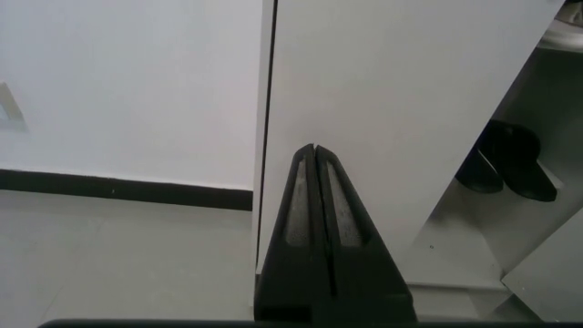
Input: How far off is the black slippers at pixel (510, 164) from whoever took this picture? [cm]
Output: 44.1
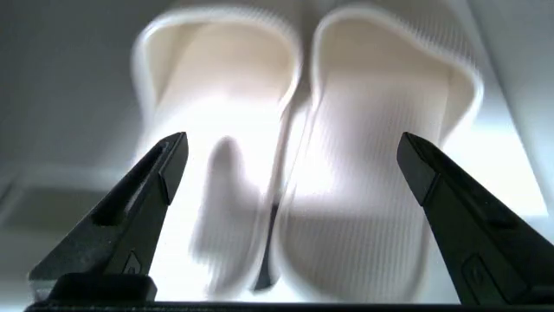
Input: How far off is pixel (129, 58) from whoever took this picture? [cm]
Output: 22.4
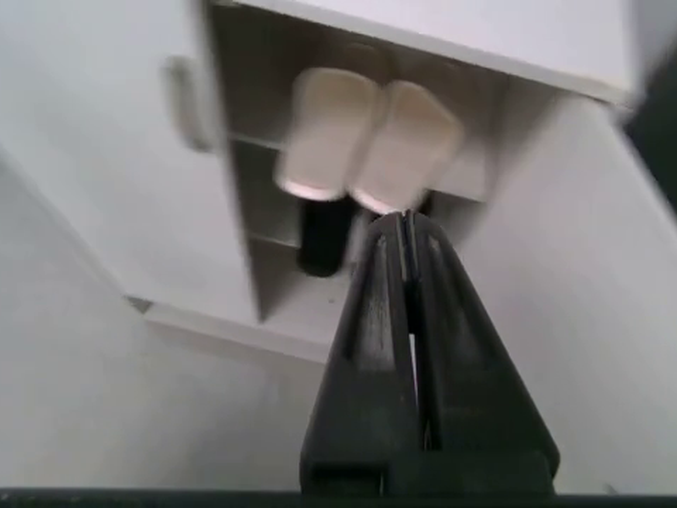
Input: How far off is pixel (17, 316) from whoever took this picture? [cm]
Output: 92.0
